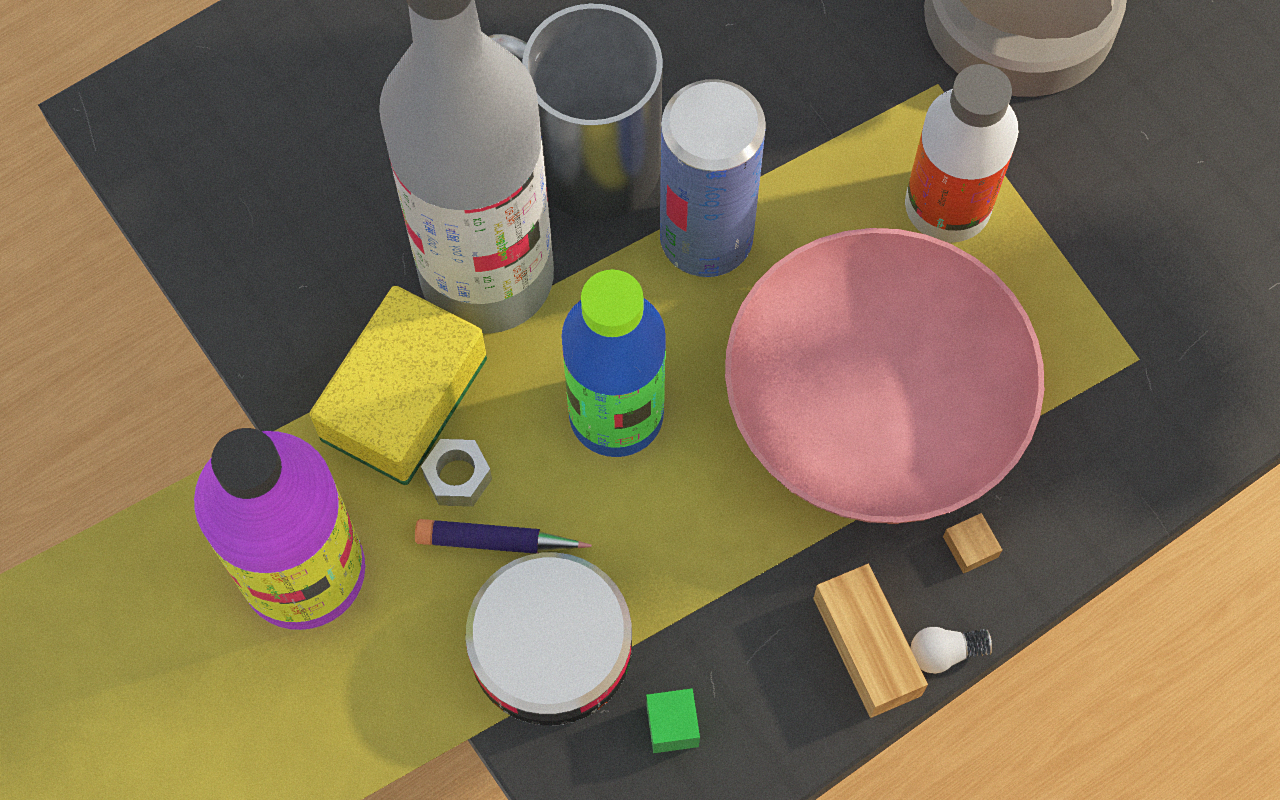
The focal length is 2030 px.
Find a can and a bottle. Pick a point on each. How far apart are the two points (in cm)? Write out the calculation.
Can: pixel (710, 176), depth ≈ 102.8 cm
Bottle: pixel (614, 366), depth ≈ 99.8 cm
Difference across the image ≈ 10.8 cm
Depth difference = 102.8 - 99.8 = 3.0 cm
Distance = √(difference across the image² + depth difference²) = √(10.8² + 3.0²) = 11.2 cm
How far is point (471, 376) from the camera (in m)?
1.111
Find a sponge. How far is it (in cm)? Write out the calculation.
Location: (399, 385)
Opposite edges: (353, 457), (445, 311)
Apparent span = √((445 - 353)² + (457 - 311)²) = 173 px
Actual span ≈ 9.3 cm
Depth = focal length × actual span / apparent span = 2030 × 9.3 / 173 = 109.1 cm
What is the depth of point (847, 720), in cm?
105.0
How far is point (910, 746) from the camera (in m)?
1.740
